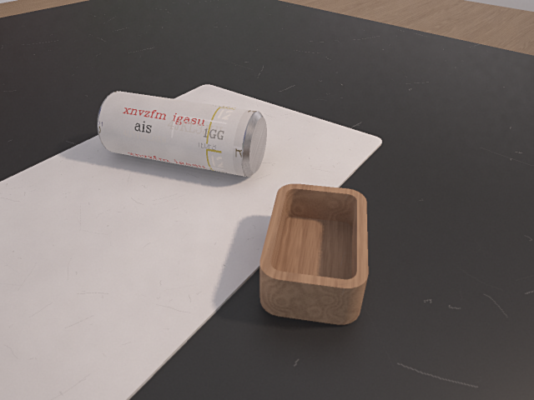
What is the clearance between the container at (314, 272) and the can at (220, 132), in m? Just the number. 0.047
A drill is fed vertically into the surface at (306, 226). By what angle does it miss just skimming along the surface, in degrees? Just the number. 90
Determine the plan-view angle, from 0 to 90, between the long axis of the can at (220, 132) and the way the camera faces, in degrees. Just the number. 73
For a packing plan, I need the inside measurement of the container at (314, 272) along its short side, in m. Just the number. 0.047
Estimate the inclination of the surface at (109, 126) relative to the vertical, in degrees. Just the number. 22
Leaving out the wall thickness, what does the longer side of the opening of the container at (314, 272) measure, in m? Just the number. 0.076
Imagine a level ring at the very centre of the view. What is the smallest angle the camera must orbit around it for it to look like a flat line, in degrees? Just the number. 38
